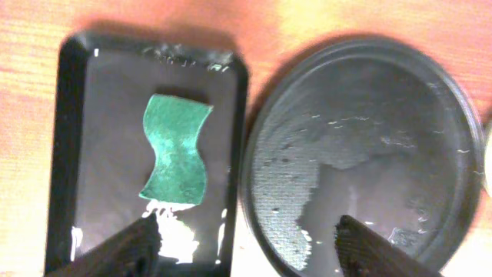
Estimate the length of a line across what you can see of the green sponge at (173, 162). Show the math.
Actual span ≈ 11.4 cm
Edge pixels: (171, 203), (178, 97)
Apparent span = sqrt((178 - 171)^2 + (203 - 97)^2) = 106 px
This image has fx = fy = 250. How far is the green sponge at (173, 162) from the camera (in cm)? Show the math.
Distance = focal length * actual span / apparent span = 250 * 11.4 / 106 = 26.9 cm
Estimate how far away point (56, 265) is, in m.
0.26
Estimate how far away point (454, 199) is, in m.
0.38
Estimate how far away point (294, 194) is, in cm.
32.9
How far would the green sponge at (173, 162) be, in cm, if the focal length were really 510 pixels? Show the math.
Distance = focal length * actual span / apparent span = 510 * 11.4 / 106 = 54.8 cm
